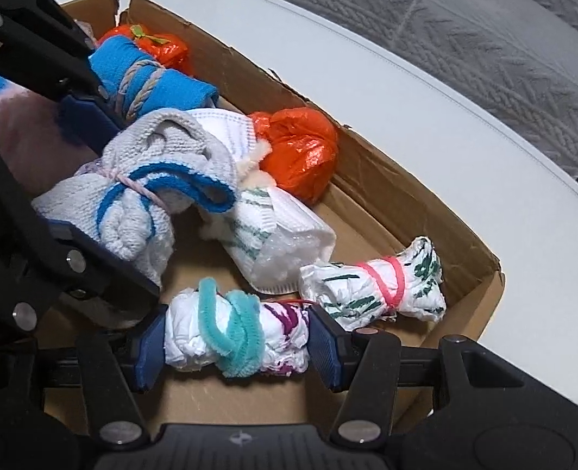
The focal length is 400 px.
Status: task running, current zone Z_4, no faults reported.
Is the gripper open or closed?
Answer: The gripper's fingers are apart, with a white bundle between them.
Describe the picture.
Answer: Black gripper fingers reach into a cardboard box holding small tied bundles in white, blue, grey and red, with a white surface beside it.
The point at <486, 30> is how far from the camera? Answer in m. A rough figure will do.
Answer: 0.68 m
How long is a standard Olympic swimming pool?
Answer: 50 metres
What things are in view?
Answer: A cardboard box, several tied cloth and plastic bundles, a white surface and black gripper parts are in view.
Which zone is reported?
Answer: The reported zone is Z_4.
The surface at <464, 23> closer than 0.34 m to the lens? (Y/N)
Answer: N
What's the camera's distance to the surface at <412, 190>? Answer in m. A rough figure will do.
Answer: 0.19 m
